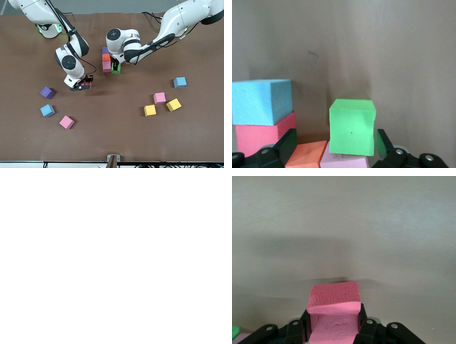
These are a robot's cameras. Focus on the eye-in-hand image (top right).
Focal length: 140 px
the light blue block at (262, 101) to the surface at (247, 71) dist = 3.9 in.
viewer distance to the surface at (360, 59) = 8.7 in.
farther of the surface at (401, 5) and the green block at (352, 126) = The surface at (401, 5).
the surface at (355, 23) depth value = 8.5 in.
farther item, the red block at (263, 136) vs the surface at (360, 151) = The red block at (263, 136).
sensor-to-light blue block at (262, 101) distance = 7.2 in.
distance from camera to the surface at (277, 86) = 7.7 in.
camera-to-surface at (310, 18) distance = 8.7 in.
